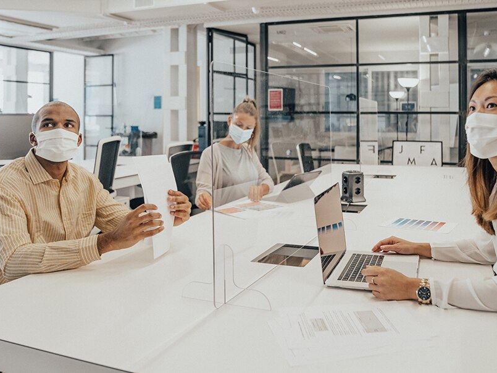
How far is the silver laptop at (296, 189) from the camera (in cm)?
177.0
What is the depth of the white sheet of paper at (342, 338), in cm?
112.7
